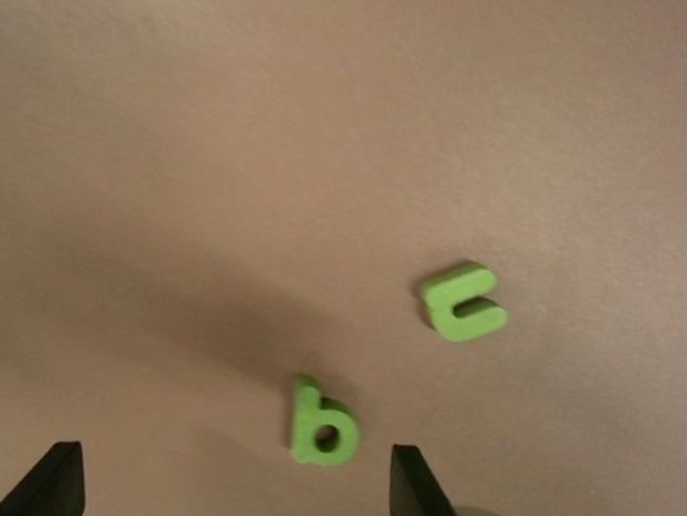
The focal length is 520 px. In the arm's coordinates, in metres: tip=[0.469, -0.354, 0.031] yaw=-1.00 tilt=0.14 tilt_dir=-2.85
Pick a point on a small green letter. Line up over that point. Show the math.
Small green letter: pixel (317, 412)
Going straight down, the gripper lands at: (246, 416)
Offset right in the image: about 0.026 m
Offset up in the image: about 0.006 m
Image right, in the arm's axes = (cos(yaw), sin(yaw)) = (cos(-1.00), sin(-1.00)) = (0.540, -0.841)
Image up, in the arm's axes = (-sin(yaw), cos(yaw)) = (0.841, 0.540)
Move = offset right * image right + offset up * image up = 0.026 * (0.540, -0.841) + 0.006 * (0.841, 0.540) = (0.019, -0.019) m
New position = tip + move = (0.469, -0.354) + (0.019, -0.019) = (0.488, -0.373) m
Length of the move = sqrt(0.019^2 + (-0.019)^2) = 0.027 m
Lined up before the move (within 0.02 m)? 0.027 >= 0.02, so no
